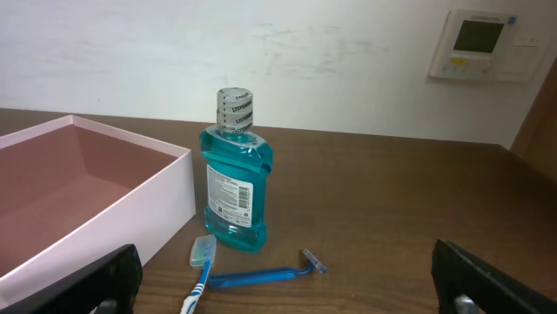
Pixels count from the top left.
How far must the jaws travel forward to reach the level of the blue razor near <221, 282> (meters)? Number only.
0.123

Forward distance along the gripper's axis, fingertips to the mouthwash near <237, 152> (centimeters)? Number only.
16.0

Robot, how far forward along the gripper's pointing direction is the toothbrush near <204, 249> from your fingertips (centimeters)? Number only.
16.0

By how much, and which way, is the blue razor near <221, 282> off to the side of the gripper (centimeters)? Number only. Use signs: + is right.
-5.3

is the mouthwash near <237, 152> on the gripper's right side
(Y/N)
N

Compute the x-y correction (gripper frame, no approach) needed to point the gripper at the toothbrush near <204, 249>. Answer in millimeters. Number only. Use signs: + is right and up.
[-78, -145]

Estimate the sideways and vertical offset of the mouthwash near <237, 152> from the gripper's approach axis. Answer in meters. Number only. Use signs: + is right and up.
[-0.036, -0.031]

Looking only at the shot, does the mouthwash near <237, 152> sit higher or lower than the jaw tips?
higher

